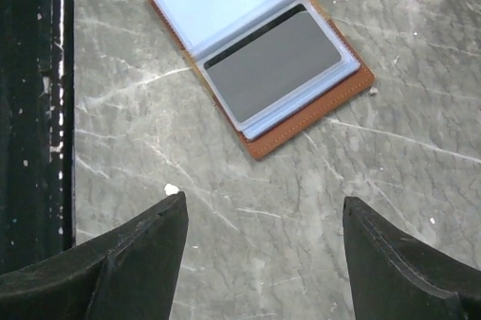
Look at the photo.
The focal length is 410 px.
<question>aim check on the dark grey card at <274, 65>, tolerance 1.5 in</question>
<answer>No.</answer>
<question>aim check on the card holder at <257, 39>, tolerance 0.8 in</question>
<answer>No.</answer>
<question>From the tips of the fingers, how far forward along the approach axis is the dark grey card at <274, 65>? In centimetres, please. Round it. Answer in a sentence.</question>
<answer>The approach depth from the fingertips to the dark grey card at <274, 65> is about 16 cm.</answer>
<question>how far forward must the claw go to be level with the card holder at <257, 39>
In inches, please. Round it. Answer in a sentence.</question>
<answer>To be level with the card holder at <257, 39>, the gripper must still advance 7 in.</answer>
